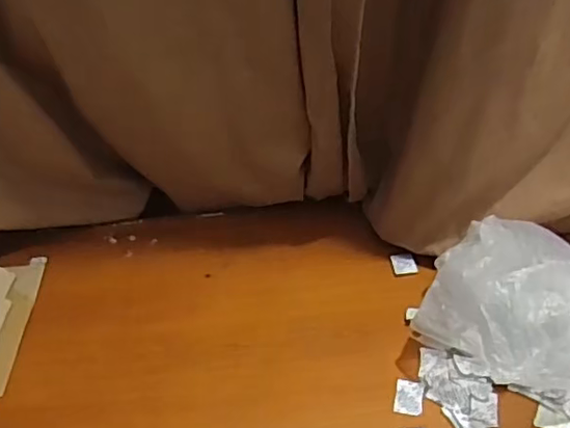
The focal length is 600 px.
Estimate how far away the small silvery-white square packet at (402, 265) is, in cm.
79.4
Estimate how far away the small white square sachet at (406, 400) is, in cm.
67.5
